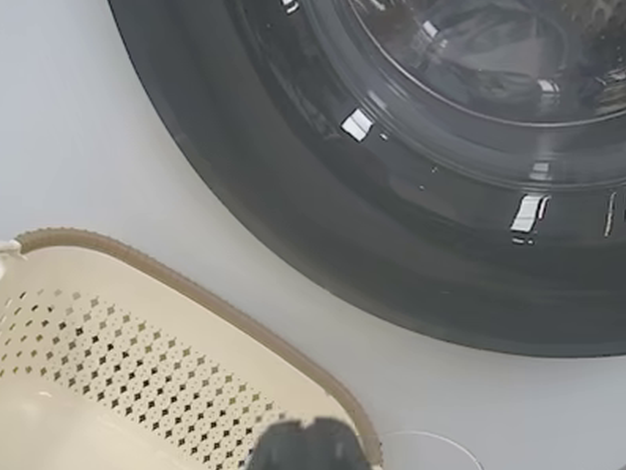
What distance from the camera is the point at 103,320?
53.9cm

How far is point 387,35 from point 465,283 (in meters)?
0.152

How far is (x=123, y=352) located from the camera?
55.3 centimetres

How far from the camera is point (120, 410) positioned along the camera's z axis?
0.572m

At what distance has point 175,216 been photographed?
20.25 inches

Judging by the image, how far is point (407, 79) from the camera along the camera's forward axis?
0.462m

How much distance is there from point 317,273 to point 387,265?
0.146 ft

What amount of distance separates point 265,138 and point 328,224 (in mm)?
60

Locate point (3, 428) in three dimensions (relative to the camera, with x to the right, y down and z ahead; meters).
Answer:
(-0.214, 0.135, 0.527)

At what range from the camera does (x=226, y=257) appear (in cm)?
52.3

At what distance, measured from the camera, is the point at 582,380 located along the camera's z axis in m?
0.508

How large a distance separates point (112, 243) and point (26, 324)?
8.5 cm

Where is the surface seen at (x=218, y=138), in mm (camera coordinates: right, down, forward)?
(-52, -53, 435)

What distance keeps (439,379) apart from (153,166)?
24.3 cm

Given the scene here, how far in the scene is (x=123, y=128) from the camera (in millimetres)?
489

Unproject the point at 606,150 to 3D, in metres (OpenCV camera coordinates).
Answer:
(0.168, -0.048, 0.441)

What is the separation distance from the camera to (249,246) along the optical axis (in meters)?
0.513

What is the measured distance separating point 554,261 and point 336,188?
128 millimetres
